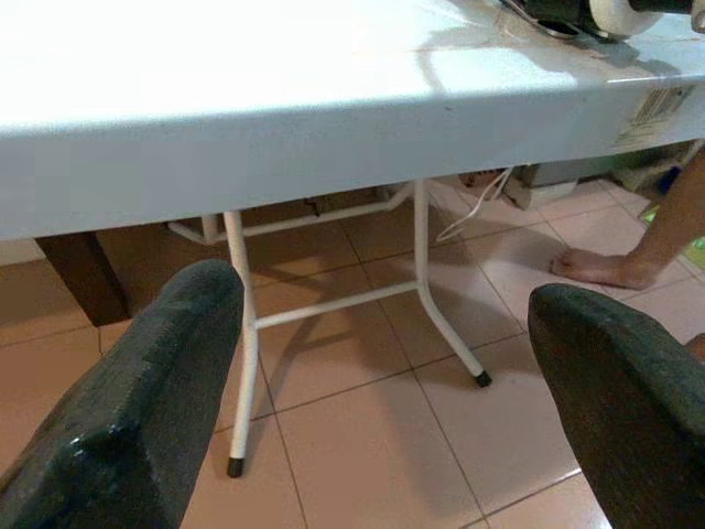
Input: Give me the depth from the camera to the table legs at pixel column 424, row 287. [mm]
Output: The table legs at pixel column 424, row 287 is at a depth of 893 mm.
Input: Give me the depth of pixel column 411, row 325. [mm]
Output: Pixel column 411, row 325 is at a depth of 996 mm.
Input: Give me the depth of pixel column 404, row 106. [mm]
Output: Pixel column 404, row 106 is at a depth of 160 mm.
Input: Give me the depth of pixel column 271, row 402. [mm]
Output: Pixel column 271, row 402 is at a depth of 862 mm.
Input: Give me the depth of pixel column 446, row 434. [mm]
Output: Pixel column 446, row 434 is at a depth of 857 mm.
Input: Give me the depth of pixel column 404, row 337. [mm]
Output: Pixel column 404, row 337 is at a depth of 976 mm.
